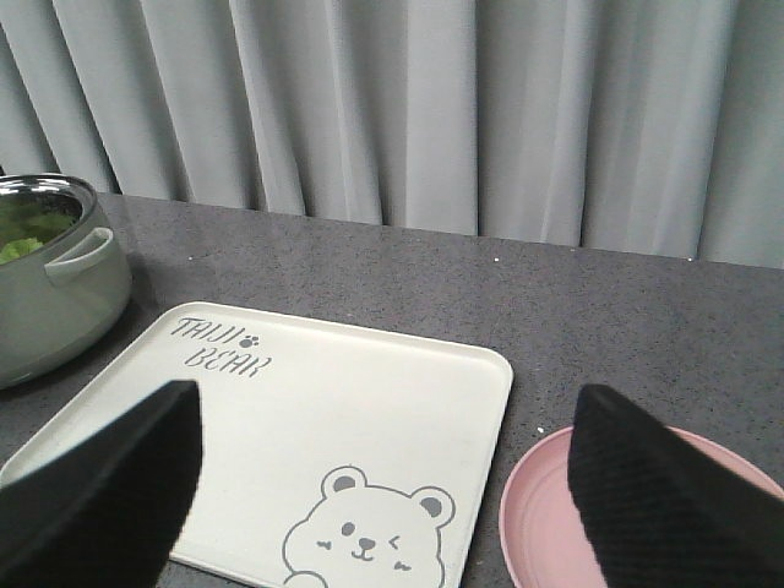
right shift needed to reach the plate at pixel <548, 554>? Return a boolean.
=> True
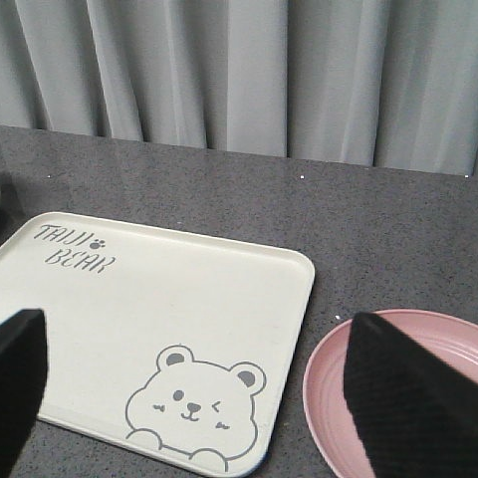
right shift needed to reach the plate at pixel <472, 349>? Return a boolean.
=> True
